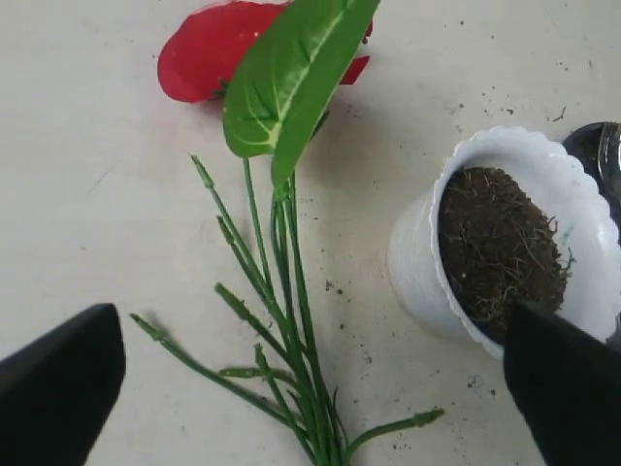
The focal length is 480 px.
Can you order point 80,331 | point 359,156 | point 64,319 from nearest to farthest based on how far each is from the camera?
point 80,331, point 64,319, point 359,156

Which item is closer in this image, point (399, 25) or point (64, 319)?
point (64, 319)

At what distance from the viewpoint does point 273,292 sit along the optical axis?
0.267m

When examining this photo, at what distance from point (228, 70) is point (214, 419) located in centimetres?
17.3

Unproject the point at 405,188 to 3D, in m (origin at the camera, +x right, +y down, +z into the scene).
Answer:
(0.064, -0.015, 0.320)

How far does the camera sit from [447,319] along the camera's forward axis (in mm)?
240

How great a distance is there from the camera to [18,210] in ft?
0.751

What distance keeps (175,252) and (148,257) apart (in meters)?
0.013

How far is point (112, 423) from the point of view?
225 millimetres

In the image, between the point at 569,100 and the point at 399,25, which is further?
the point at 569,100

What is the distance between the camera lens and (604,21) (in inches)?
17.76

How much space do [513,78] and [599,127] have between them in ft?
0.263

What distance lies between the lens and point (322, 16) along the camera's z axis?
197mm

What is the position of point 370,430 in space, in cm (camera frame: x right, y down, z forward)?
(3.2, 11.6, 25.6)

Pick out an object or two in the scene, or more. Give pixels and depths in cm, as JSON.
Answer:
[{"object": "pot", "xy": [417, 262], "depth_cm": 24.4}, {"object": "stems", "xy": [291, 319], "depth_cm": 26.1}]

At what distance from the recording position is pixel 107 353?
11.0 cm

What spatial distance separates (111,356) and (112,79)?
0.624 feet

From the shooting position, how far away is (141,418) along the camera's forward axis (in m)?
0.230
